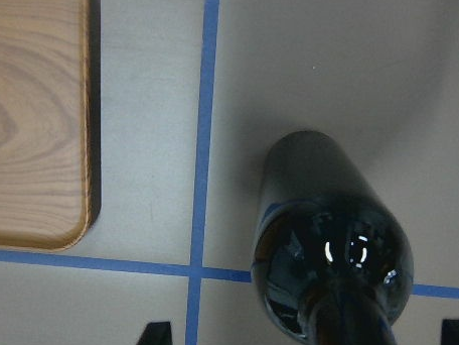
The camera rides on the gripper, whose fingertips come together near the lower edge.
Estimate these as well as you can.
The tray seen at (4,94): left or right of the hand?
Hmm, left.
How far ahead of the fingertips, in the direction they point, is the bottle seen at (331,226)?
3.4 centimetres more.
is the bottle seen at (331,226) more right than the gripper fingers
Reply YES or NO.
YES
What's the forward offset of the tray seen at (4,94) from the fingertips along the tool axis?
Roughly 18.8 centimetres ahead of the tips.
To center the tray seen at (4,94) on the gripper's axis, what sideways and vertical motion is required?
It's 20.4 centimetres to the left and 9.0 centimetres up in the gripper's frame.
